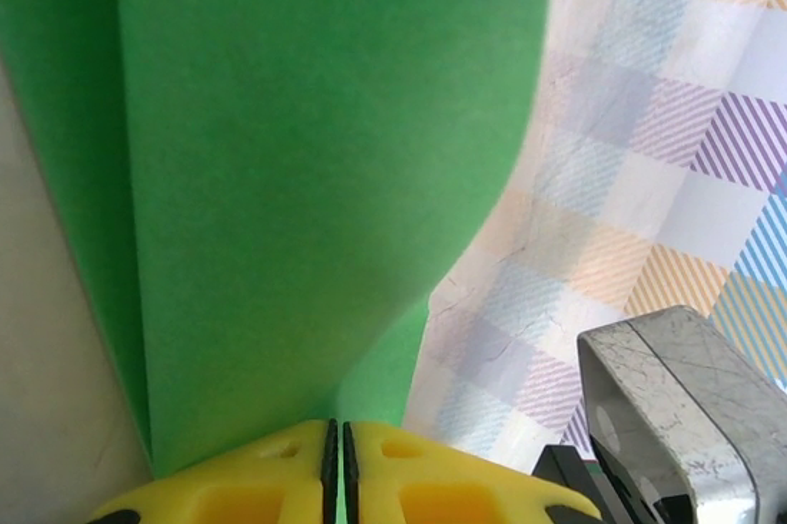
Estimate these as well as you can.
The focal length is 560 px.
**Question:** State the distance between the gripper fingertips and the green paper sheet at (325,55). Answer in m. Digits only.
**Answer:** 0.063

